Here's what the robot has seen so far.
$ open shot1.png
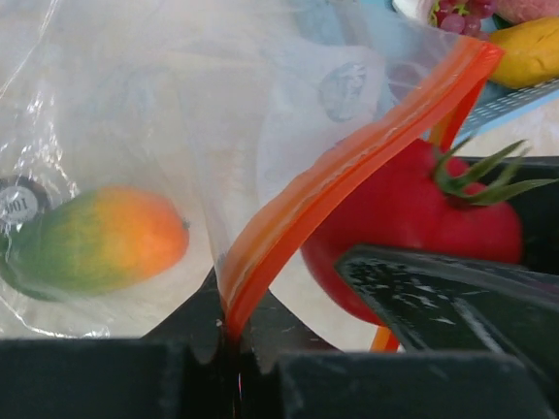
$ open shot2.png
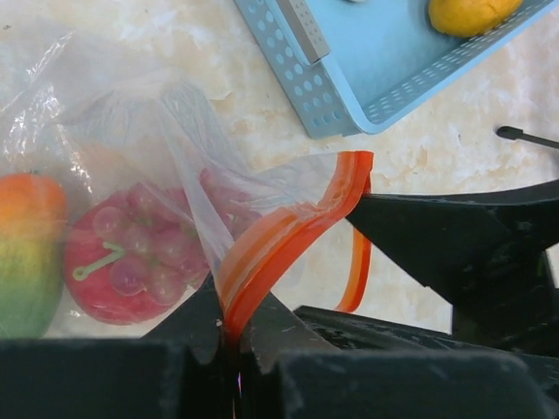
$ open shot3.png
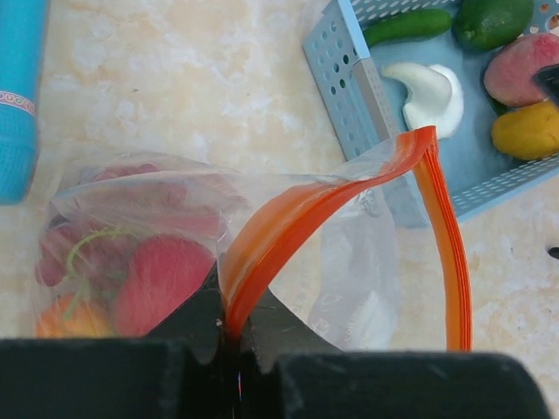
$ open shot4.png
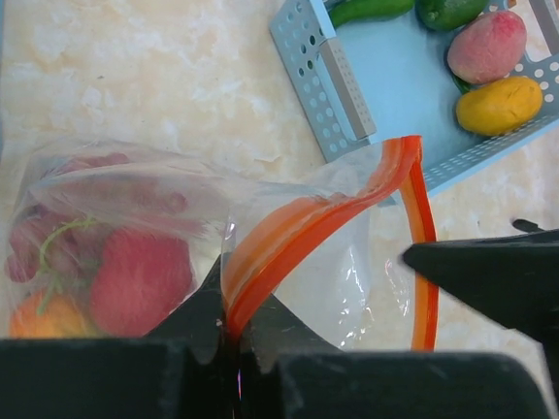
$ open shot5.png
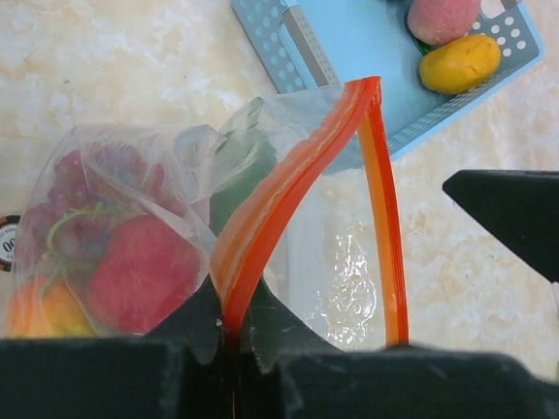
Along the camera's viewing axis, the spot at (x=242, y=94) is 39.0 centimeters out.
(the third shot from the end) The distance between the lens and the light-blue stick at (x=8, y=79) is 26.1 centimeters.
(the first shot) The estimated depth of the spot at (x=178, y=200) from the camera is 31.0 centimeters.
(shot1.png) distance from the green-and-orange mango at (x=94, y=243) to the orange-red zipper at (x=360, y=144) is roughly 18.0 centimeters
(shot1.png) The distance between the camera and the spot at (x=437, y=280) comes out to 12.5 centimeters.
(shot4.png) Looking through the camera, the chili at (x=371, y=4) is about 42.7 centimeters away.
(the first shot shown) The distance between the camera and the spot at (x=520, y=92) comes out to 40.1 centimeters.
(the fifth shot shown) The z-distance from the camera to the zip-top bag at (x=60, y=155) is 29.7 centimeters.
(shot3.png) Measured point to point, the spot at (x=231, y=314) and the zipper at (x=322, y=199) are 3.6 centimeters apart.
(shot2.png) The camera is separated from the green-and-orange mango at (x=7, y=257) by 24.1 centimeters.
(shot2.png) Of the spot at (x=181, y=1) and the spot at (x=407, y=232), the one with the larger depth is the spot at (x=181, y=1).
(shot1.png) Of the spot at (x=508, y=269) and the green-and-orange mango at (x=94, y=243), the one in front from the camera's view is the spot at (x=508, y=269).
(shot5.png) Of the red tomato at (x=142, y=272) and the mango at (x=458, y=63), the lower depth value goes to the red tomato.
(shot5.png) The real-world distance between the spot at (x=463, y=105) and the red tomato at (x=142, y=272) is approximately 32.8 centimeters.
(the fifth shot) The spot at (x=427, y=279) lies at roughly 46.5 centimeters from the camera.
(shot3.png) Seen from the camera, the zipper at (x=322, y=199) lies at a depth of 10.6 centimeters.
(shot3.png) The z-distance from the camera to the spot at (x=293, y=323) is 9.0 centimeters.
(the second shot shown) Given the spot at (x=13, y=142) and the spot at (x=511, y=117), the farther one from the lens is the spot at (x=511, y=117).
